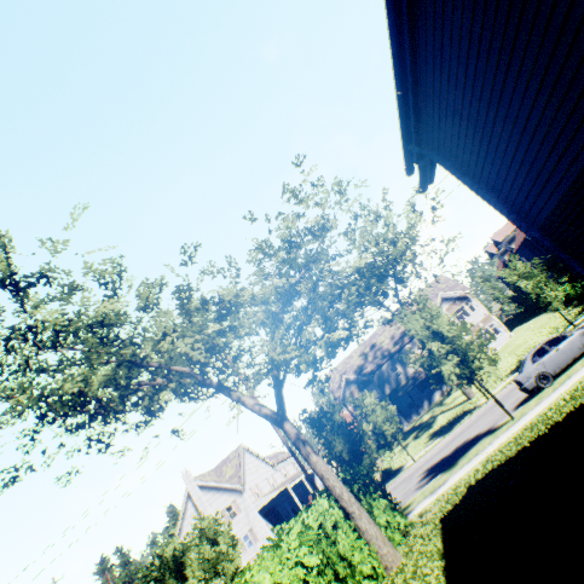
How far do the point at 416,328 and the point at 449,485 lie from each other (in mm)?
7217

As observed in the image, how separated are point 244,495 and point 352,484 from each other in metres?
36.8

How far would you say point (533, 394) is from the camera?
64.2 feet

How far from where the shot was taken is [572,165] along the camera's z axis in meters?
5.30

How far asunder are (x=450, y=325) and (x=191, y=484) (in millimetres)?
40810

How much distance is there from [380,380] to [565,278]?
31.4 metres

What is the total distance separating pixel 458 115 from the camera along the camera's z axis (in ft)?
21.9

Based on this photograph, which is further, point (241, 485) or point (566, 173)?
point (241, 485)

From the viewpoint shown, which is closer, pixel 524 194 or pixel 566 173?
pixel 566 173

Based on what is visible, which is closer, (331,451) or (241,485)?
(331,451)

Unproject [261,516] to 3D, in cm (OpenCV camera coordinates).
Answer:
(-340, 2565, 4543)

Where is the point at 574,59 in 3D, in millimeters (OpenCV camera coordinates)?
(3102, -2547, 4061)

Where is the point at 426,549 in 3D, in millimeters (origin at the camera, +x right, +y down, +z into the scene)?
(3493, 6655, 10197)

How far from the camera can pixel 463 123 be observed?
6.76 metres

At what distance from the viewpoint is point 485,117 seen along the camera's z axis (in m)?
6.11

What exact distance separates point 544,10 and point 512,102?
5.00 feet

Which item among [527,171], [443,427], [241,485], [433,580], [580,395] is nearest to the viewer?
[527,171]

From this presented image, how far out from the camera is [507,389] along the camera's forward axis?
2654 cm

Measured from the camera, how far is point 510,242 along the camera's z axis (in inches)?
1887

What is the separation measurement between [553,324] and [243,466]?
38.5m

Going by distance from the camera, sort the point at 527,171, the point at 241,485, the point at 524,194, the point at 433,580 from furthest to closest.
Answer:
the point at 241,485 > the point at 433,580 > the point at 524,194 > the point at 527,171

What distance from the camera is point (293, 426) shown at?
12770mm

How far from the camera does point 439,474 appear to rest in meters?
19.4
